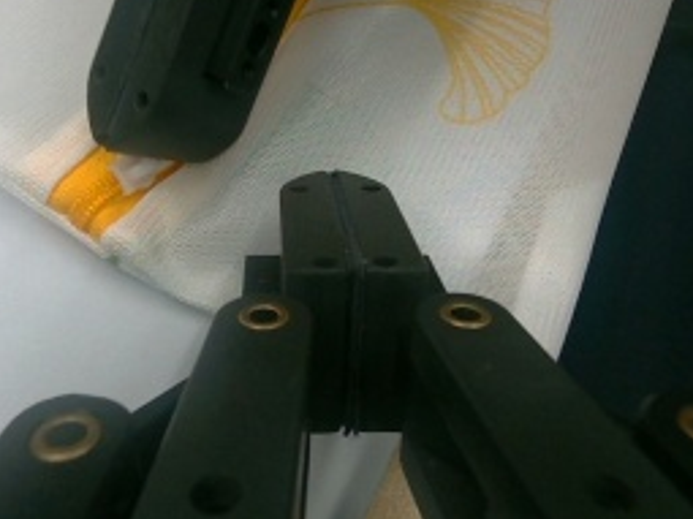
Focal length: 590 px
Q1. Quick one: depth of the point at [110, 93] (cm)?
A1. 9.7 centimetres from the camera.

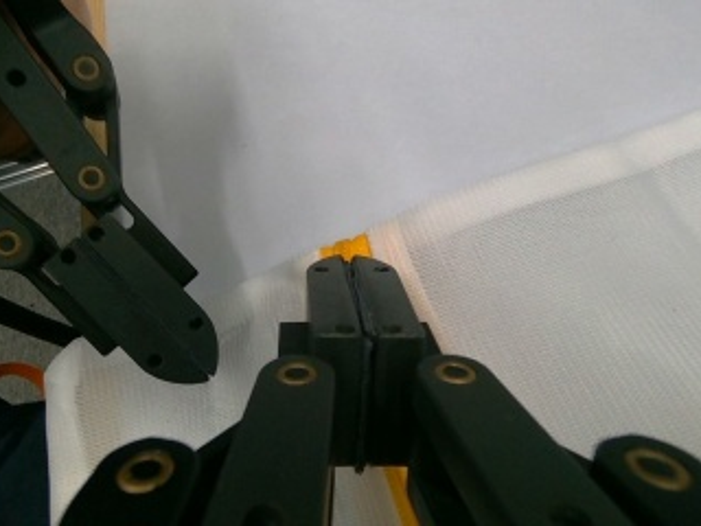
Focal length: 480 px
Q2. Quick one: depth of the point at [465, 266] (cm)?
A2. 11.7 centimetres from the camera.

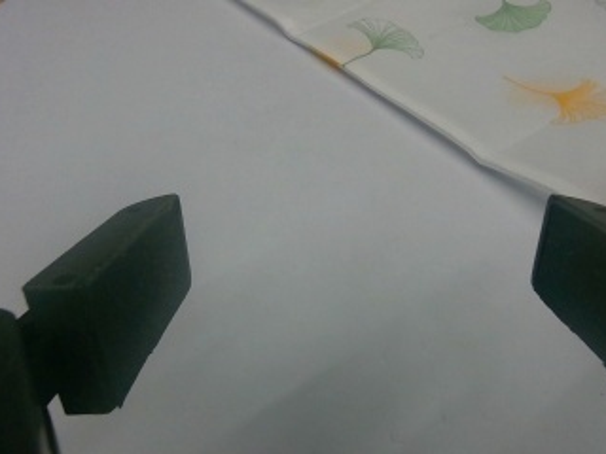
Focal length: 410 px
Q3. Quick one: depth of the point at [33, 150] (cm)?
A3. 22.1 centimetres from the camera.

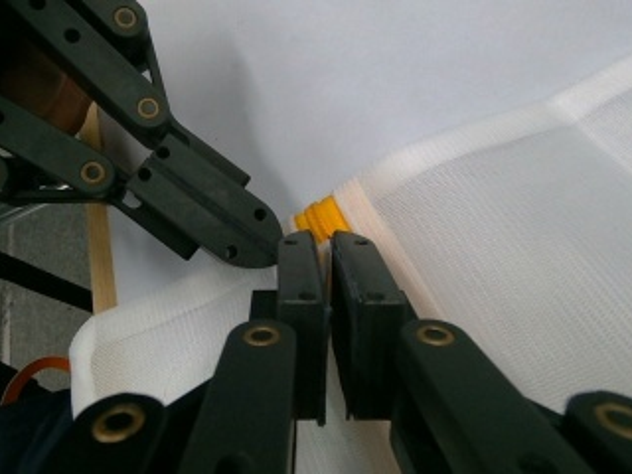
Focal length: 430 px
Q4. Quick one: depth of the point at [303, 392] (cm)?
A4. 6.9 centimetres from the camera.

